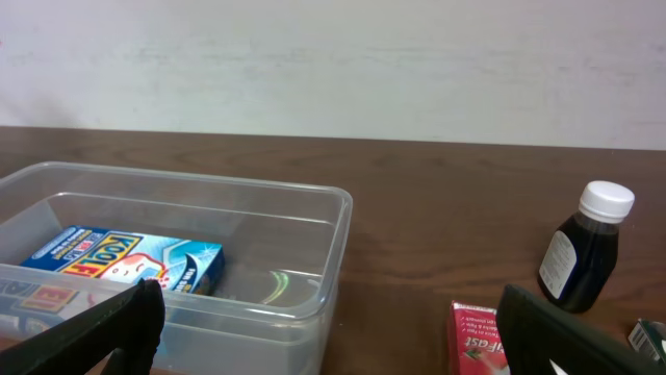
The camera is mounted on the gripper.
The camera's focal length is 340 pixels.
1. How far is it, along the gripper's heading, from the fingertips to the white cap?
148 millimeters along the approach axis.
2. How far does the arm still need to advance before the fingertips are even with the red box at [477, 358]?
83 millimeters along the approach axis.
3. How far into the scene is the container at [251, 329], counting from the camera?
Roughly 191 millimeters from the viewpoint.
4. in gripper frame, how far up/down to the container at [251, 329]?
You'd move 82 millimeters down.
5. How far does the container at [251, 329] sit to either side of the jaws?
45 millimeters to the left, roughly.
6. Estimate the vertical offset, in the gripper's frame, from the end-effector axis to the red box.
Move 124 millimeters down.
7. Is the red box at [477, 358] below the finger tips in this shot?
Yes.
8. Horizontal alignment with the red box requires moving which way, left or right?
Right, that's it.
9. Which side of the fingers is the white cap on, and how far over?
Best guess: 202 millimeters to the right.
